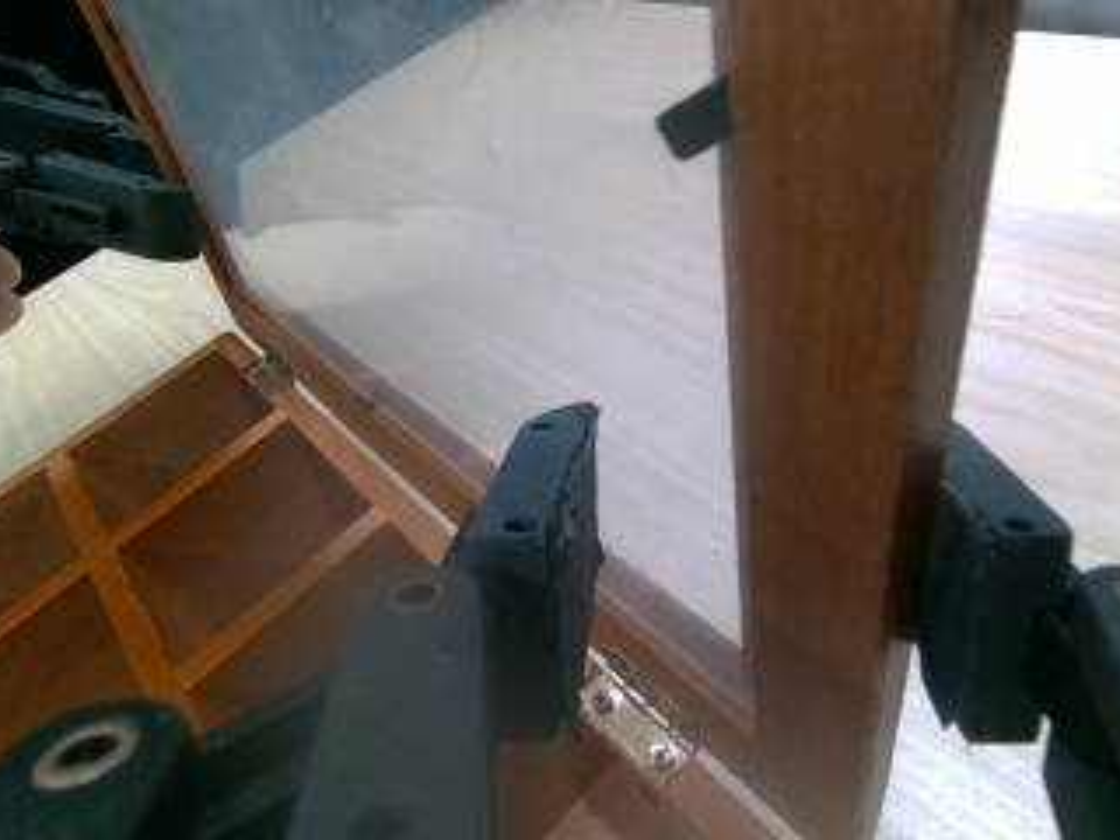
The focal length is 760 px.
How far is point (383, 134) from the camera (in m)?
0.114
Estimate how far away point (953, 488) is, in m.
0.077
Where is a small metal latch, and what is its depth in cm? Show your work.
Position in the image: (635, 715)
Endpoints: (609, 740), (653, 690)
Apparent size = sqrt((653 - 609)^2 + (740 - 690)^2) = 67 px
True size: about 1.1 cm
Distance from the camera = focal length * true size / apparent size = 760 * 1.1 / 67 = 12.5 cm
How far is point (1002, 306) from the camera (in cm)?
25.2
